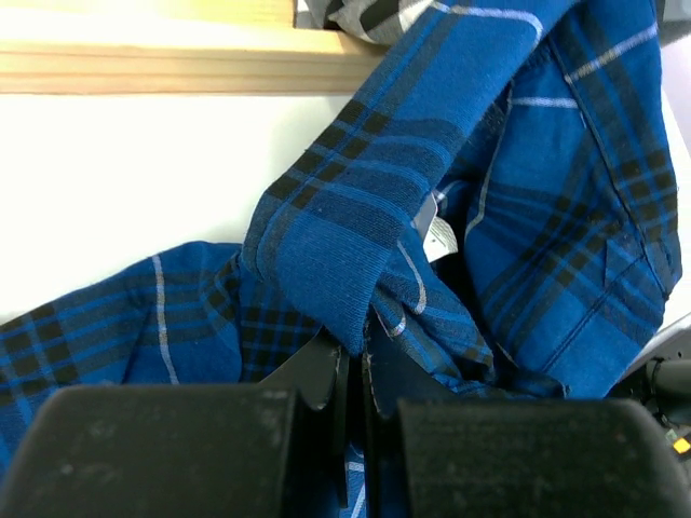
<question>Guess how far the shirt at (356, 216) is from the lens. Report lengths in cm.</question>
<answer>From where the picture was taken, the shirt at (356, 216) is about 10.5 cm away.</answer>
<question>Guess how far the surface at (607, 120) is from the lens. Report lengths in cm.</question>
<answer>From where the picture was taken, the surface at (607, 120) is about 17.7 cm away.</answer>
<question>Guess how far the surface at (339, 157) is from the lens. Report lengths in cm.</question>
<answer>From where the picture was taken, the surface at (339, 157) is about 11.8 cm away.</answer>
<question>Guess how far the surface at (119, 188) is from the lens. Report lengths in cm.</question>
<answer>From where the picture was taken, the surface at (119, 188) is about 24.7 cm away.</answer>
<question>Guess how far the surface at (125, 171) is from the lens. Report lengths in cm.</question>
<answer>From where the picture was taken, the surface at (125, 171) is about 25.0 cm away.</answer>
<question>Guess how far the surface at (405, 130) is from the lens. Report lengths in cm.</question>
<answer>From where the picture was taken, the surface at (405, 130) is about 11.3 cm away.</answer>
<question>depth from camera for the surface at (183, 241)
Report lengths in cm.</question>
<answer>Looking through the camera, the surface at (183, 241) is about 25.7 cm away.</answer>
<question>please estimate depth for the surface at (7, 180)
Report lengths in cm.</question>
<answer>The surface at (7, 180) lies at roughly 22.3 cm from the camera.</answer>
